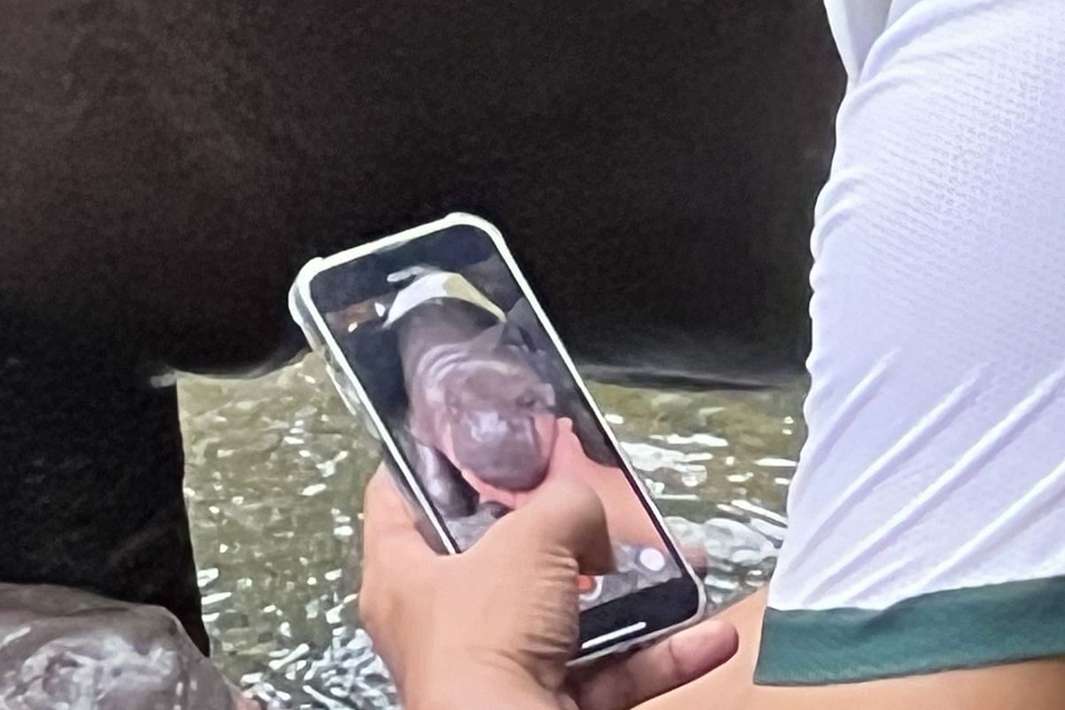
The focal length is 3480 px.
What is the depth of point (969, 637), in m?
0.84
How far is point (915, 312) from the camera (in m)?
0.83
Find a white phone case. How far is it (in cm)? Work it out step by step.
Position in the image: (395, 456)
Edge pixels: (320, 258), (675, 630)
Apparent size = sqrt((675 - 320)**2 + (630 - 258)**2) = 514 px
Actual size ~ 16.5 cm
Distance = focal length * actual size / apparent size = 3480 * 16.5 / 514 = 111.7 cm
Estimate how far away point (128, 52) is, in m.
1.21
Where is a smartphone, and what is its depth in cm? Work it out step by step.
Position in the image: (488, 411)
Edge pixels: (351, 251), (675, 630)
Apparent size = sqrt((675 - 351)**2 + (630 - 251)**2) = 499 px
Actual size ~ 16.0 cm
Distance = focal length * actual size / apparent size = 3480 * 16.0 / 499 = 111.6 cm
